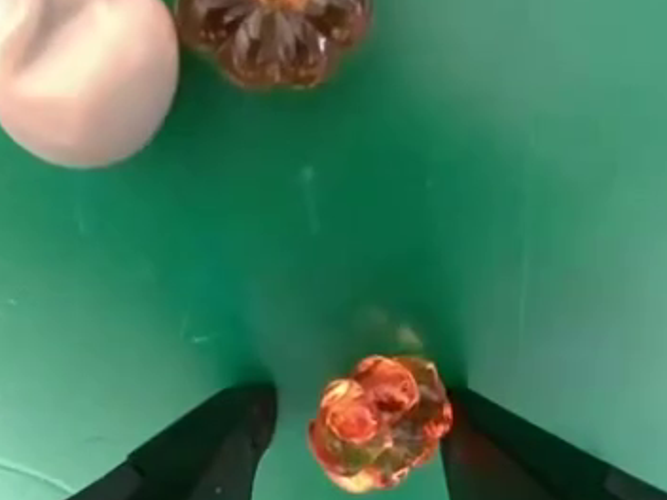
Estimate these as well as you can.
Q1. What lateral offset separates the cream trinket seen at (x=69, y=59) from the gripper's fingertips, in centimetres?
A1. 3.5 centimetres to the left.

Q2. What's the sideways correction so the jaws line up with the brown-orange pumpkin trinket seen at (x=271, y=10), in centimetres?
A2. 1.3 centimetres to the left.

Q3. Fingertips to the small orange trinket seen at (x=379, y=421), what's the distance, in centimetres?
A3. About 1.6 centimetres.

